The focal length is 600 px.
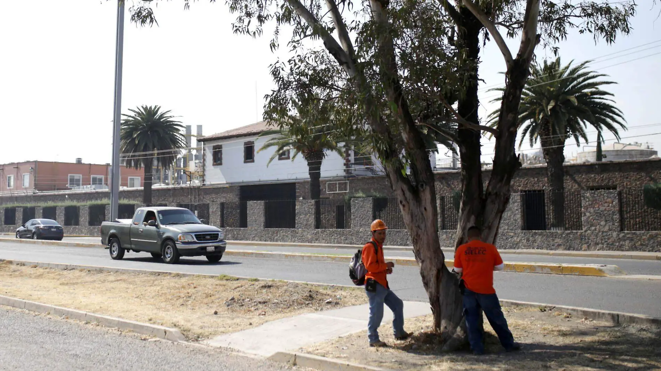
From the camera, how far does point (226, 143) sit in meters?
52.6

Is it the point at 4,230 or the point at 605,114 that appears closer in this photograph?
the point at 605,114

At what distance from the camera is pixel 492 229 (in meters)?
7.32

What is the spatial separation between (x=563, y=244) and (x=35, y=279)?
20.1 metres

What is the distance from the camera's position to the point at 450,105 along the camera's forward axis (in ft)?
26.7

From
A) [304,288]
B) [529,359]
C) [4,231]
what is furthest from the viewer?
[4,231]

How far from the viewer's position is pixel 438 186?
36.2 meters

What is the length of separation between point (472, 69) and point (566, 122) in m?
22.3

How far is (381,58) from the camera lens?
25.3 ft

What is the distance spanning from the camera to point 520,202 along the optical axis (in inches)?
1054

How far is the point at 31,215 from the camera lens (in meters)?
54.7

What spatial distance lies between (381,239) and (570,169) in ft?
90.1

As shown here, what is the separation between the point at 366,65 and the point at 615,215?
2026 centimetres

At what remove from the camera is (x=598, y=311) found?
28.8 feet

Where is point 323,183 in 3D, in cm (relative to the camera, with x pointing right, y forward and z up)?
(-52, 4566, 13)

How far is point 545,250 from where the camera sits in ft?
82.4

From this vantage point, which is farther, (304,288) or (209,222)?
(209,222)

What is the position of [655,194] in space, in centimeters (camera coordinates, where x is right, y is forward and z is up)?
(1308, 2412, -35)

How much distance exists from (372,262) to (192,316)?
3831 mm

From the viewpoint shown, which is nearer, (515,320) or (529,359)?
(529,359)

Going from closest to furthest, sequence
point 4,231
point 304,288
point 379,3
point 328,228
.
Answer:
point 379,3
point 304,288
point 328,228
point 4,231

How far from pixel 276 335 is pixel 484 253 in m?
3.11

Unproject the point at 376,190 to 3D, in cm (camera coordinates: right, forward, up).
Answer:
(307, 3997, -32)
